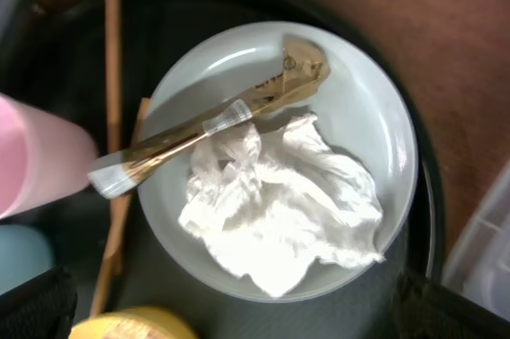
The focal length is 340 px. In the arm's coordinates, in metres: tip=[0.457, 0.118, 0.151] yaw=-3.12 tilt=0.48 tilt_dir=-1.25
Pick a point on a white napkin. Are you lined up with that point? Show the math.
White napkin: pixel (282, 211)
Where the gripper would land: (257, 231)
Error right in the image ≈ 0.013 m
Error up in the image ≈ 0.011 m
Image right, in the arm's axes = (cos(yaw), sin(yaw)) = (cos(-3.12), sin(-3.12)) = (-1.000, -0.022)
Image up, in the arm's axes = (-sin(yaw), cos(yaw)) = (0.022, -1.000)
Move = error right × image right + error up × image up = 0.013 × (-1.000, -0.022) + 0.011 × (0.022, -1.000) = (-0.013, -0.011) m
Goal = tip + move = (0.457, 0.118) + (-0.013, -0.011) = (0.444, 0.107) m
Length of the move = √((-0.013)² + (-0.011)²) = 0.017 m
Lined up (within 0.02 m)? 0.017 < 0.02, so yes
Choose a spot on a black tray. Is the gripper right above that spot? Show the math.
Black tray: pixel (48, 66)
Where the gripper would land: (257, 231)
Error right in the image ≈ -0.175 m
Error up in the image ≈ 0.118 m
Image right, in the arm's axes = (cos(yaw), sin(yaw)) = (cos(-3.12), sin(-3.12)) = (-1.000, -0.022)
Image up, in the arm's axes = (-sin(yaw), cos(yaw)) = (0.022, -1.000)
Move = error right × image right + error up × image up = -0.175 × (-1.000, -0.022) + 0.118 × (0.022, -1.000) = (0.178, -0.114) m
Goal = tip + move = (0.457, 0.118) + (0.178, -0.114) = (0.635, 0.004) m
Length of the move = √(0.178² + (-0.114)²) = 0.211 m
Lined up (within 0.02 m)? 0.211 ≥ 0.02, so no
